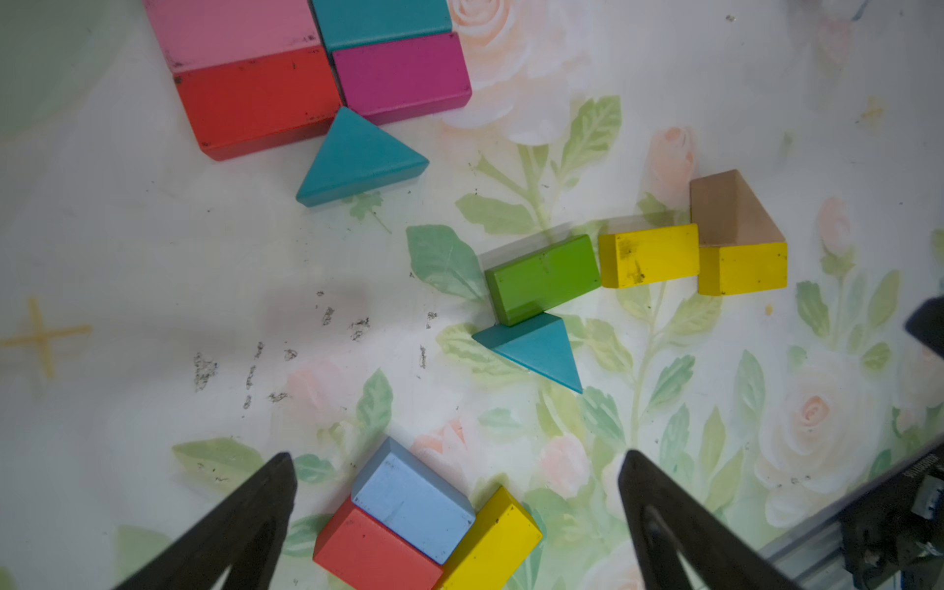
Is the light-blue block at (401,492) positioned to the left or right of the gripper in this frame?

Left, as far as I can tell.

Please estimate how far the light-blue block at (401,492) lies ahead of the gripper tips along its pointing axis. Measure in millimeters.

42 millimeters forward.

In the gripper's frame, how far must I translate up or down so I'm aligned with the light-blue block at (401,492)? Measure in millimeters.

Shift 73 millimeters down.

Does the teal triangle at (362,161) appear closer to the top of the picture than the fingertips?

Yes.

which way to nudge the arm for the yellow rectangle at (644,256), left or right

Right, no doubt.

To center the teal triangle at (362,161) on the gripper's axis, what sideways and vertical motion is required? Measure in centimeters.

Shift 4.2 centimeters to the left and 6.9 centimeters up.

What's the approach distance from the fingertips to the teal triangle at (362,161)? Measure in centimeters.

About 8.5 centimeters.

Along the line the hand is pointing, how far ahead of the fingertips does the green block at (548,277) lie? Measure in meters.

Around 0.100 meters forward.

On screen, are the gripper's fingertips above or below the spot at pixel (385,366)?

The gripper's fingertips appear below the spot at pixel (385,366) in the picture.

